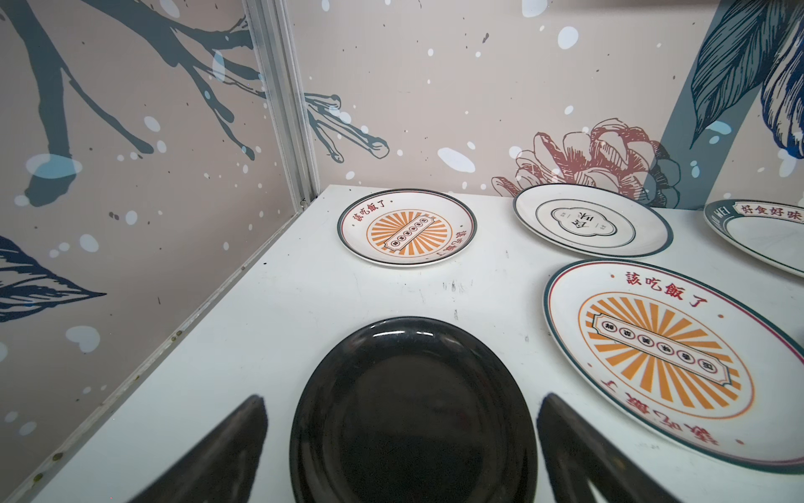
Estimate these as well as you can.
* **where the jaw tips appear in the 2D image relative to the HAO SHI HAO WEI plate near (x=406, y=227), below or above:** below
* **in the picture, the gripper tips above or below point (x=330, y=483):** above
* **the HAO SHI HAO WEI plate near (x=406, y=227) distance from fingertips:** 29.6 centimeters
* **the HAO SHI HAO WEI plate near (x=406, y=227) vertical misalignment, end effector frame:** down 6.3 centimeters
